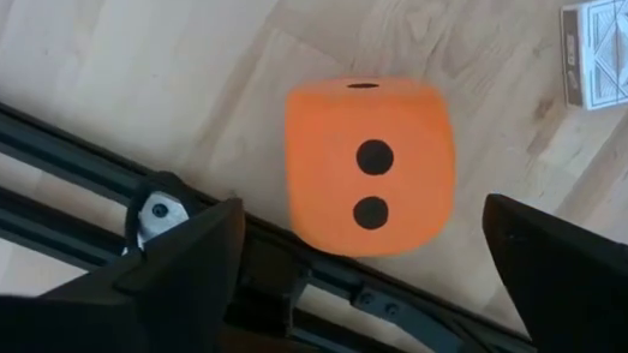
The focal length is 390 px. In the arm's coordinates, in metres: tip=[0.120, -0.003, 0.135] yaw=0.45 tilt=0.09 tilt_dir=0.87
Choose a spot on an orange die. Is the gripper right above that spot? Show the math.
Orange die: at (369, 141)
Where the gripper would land: (336, 137)
Offset right in the image ≈ 0.015 m
Offset up in the image ≈ -0.002 m
Image right, in the arm's axes = (cos(yaw), sin(yaw)) = (cos(0.45), sin(0.45)) = (0.900, 0.435)
Image up, in the arm's axes = (-sin(yaw), cos(yaw)) = (-0.435, 0.900)
Move = offset right × image right + offset up × image up = 0.015 × (0.900, 0.435) + (-0.002) × (-0.435, 0.900) = (0.014, 0.005) m
New position = tip + move = (0.120, -0.003) + (0.014, 0.005) = (0.134, 0.002) m
Distance to move = √(0.014² + 0.005²) = 0.015 m
Lined up (within 0.02 m)? 0.015 < 0.02, so yes
